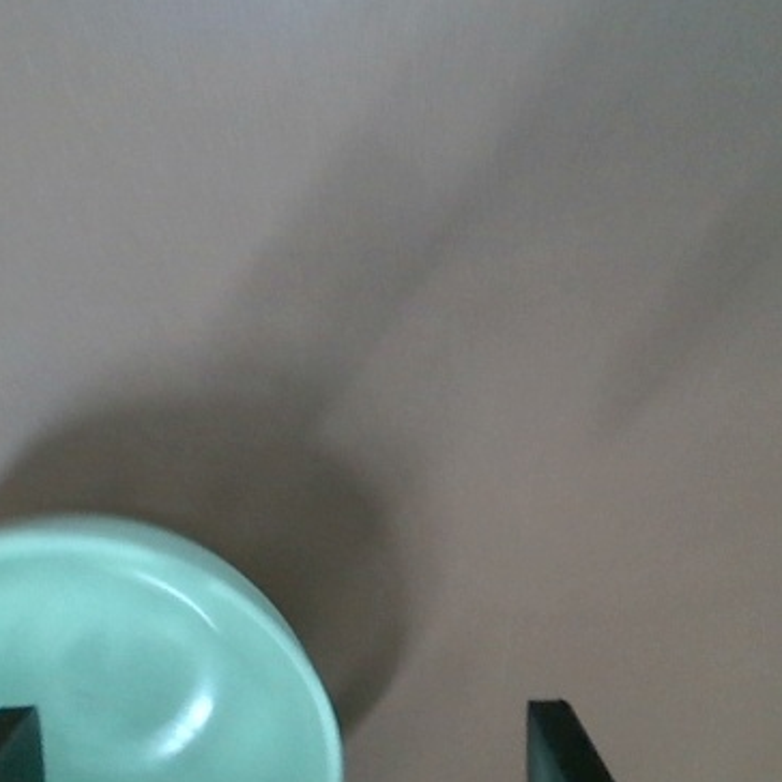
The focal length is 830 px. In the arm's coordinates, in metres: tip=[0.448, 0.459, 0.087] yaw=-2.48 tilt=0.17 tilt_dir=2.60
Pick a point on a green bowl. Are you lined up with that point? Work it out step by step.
Green bowl: pixel (194, 761)
Going straight down, the gripper lands at: (287, 534)
Gap right in the picture ≈ -0.030 m
Gap up in the picture ≈ -0.064 m
Picture right, in the arm's axes = (cos(yaw), sin(yaw)) = (cos(-2.48), sin(-2.48)) = (-0.789, -0.614)
Picture up, in the arm's axes = (-sin(yaw), cos(yaw)) = (0.614, -0.789)
Move = gap right · picture right + gap up · picture up = -0.030 · (-0.789, -0.614) + (-0.064) · (0.614, -0.789) = (-0.016, 0.069) m
Target = tip + move = (0.448, 0.459) + (-0.016, 0.069) = (0.432, 0.528) m
Distance to move = √((-0.016)² + 0.069²) = 0.071 m
Lined up (within 0.02 m)? 0.071 ≥ 0.02, so no
